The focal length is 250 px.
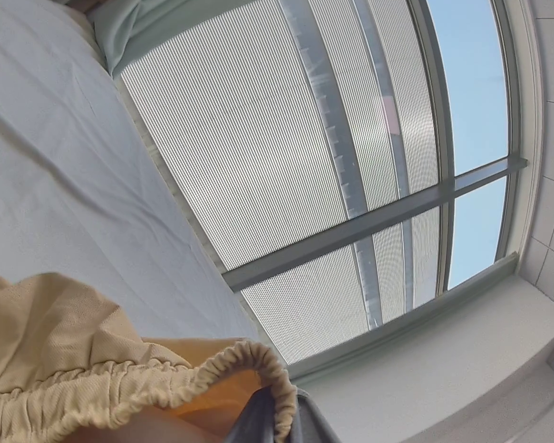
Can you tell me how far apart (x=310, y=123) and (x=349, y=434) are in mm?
2066

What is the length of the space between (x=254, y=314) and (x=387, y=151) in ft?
4.433

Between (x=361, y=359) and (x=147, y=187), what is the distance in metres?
1.970

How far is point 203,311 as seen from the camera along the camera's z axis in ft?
2.860

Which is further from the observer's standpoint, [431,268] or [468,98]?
[431,268]

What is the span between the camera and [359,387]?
5.274 feet

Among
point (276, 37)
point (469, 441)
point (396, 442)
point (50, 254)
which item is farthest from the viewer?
point (469, 441)

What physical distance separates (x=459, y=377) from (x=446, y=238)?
3.694ft

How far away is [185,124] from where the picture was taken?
1.121 m

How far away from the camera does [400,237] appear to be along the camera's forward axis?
5.337 feet

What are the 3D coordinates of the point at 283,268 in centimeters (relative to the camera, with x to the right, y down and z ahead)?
(4.0, 28.2, 146.2)

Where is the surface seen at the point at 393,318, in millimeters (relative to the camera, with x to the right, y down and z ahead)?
(1056, 836, 1964)

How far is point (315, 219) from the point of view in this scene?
1534mm

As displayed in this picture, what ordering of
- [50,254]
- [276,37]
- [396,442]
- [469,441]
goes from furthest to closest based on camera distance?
[469,441], [396,442], [276,37], [50,254]

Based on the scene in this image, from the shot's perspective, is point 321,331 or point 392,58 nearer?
point 392,58

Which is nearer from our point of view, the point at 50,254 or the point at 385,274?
the point at 50,254

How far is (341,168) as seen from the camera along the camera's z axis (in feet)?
4.679

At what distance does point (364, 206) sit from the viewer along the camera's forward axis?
1.574 meters

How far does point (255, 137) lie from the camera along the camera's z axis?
123.4 cm

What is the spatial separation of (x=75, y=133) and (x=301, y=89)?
101.1 centimetres

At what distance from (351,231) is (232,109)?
0.958 metres

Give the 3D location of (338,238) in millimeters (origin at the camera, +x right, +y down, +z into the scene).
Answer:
(375, 99, 1473)

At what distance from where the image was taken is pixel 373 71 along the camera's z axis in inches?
47.99
